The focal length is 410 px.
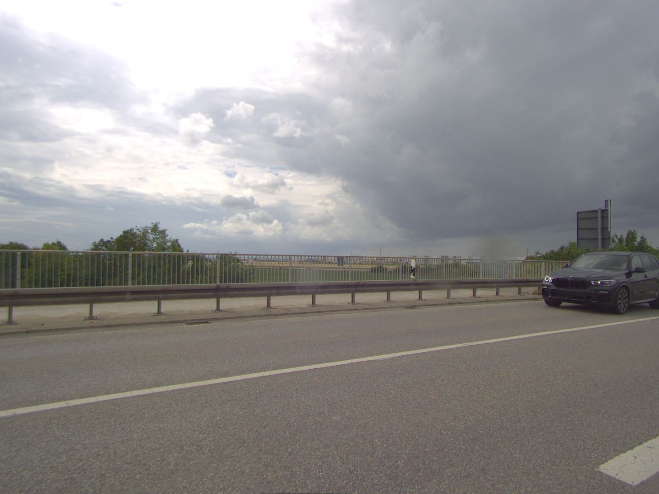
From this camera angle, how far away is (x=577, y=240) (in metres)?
32.5

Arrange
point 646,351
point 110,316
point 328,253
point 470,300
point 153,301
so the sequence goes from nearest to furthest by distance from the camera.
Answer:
1. point 646,351
2. point 110,316
3. point 153,301
4. point 470,300
5. point 328,253

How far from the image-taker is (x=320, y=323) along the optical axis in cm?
802

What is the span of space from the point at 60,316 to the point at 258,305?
13.7 feet

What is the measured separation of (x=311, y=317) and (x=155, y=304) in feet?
12.6

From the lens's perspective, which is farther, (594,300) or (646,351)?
(594,300)

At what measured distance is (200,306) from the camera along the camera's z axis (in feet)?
30.7

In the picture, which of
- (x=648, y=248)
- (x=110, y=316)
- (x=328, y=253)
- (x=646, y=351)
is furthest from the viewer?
(x=648, y=248)

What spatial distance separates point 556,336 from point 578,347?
0.80 metres

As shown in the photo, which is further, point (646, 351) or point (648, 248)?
point (648, 248)

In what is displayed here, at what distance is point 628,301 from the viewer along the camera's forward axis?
40.2 feet

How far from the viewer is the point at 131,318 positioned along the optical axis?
301 inches

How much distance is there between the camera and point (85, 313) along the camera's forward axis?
26.1ft

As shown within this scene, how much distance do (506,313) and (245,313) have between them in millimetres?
6419

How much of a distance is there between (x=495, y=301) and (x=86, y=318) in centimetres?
1132

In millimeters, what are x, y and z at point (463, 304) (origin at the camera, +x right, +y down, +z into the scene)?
(3800, 1589, 11811)

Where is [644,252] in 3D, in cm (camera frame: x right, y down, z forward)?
(3588, 65, 4849)

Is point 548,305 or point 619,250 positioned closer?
point 548,305

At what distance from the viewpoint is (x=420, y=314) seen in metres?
9.79

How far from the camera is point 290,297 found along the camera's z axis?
39.1 feet

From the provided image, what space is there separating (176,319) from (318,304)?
3.77 m

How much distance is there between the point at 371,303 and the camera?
1117 centimetres

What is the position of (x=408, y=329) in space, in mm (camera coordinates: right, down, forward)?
(1498, 1511, 7803)
